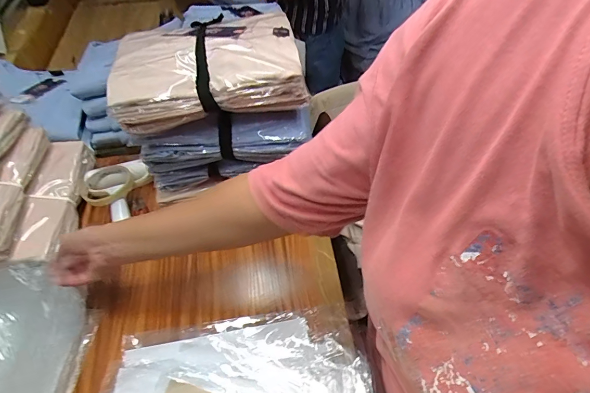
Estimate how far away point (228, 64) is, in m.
0.49
